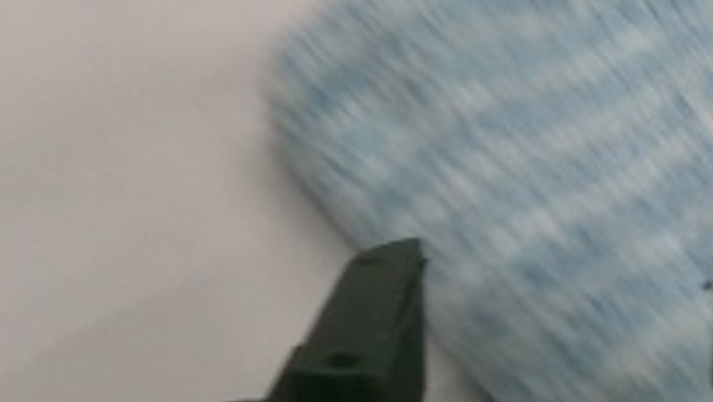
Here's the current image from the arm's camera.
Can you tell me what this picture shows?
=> A blurry close-up shows a dark gripper finger near a blue and white fabric item lying on a plain pale surface.
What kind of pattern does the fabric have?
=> It has soft, streaky bands of blue and white.
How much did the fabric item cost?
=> Can't tell from a photo.
Does the point located at (620, 173) fall at a range of less than 0.3 m from the camera?
=> Yes
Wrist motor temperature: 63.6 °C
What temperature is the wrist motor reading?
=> The wrist motor is reading 63.6 °C.
